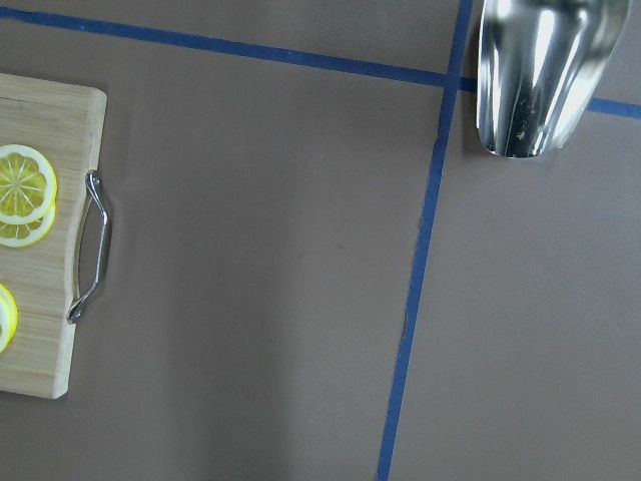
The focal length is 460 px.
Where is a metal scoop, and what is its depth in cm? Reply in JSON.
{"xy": [535, 109], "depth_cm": 33.7}
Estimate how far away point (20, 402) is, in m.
0.372
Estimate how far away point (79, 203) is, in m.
0.351
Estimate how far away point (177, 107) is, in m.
0.359
